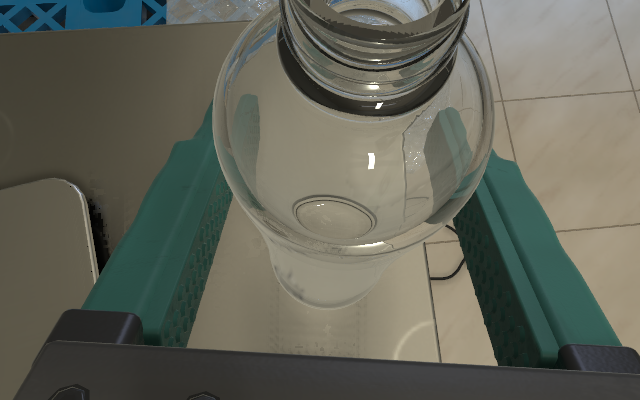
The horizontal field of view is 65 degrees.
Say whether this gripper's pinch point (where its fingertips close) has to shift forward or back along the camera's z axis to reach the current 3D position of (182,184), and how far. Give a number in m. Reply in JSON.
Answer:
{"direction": "back", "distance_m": 0.054}

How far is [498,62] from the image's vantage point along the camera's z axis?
1.235m

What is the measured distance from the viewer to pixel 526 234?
0.103 metres

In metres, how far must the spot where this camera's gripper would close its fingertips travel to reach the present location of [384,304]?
0.142

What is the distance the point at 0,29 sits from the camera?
1.054 meters

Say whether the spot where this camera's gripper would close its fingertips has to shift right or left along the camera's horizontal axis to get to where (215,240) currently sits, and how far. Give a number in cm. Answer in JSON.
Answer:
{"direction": "left", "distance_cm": 3.2}

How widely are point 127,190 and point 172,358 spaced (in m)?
0.248

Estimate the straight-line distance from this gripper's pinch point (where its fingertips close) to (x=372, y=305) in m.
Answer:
0.141

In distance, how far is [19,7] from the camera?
1.063 m

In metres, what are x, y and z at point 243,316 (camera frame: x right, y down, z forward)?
(-0.042, 0.064, 0.272)

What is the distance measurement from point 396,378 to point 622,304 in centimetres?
121.8

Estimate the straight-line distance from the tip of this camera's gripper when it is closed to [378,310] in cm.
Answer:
14.3

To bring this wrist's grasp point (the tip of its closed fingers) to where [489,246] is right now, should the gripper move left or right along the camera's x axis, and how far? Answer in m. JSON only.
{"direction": "right", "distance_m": 0.029}

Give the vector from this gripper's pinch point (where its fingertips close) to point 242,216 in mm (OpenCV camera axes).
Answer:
(-52, 37, 122)

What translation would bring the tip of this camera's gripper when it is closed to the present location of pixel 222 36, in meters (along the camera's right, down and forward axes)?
(-0.070, -0.078, 0.155)

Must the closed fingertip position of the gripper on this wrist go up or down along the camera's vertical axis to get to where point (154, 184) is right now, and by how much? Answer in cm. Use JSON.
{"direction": "down", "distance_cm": 2.4}

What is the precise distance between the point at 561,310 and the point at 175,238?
71mm

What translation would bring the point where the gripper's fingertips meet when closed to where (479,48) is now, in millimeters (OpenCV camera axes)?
(391, -352, 1079)

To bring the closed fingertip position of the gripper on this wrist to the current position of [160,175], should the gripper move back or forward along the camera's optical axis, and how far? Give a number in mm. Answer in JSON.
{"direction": "back", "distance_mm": 51}

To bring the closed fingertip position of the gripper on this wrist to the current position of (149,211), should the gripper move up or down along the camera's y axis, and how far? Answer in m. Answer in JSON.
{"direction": "down", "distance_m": 0.030}
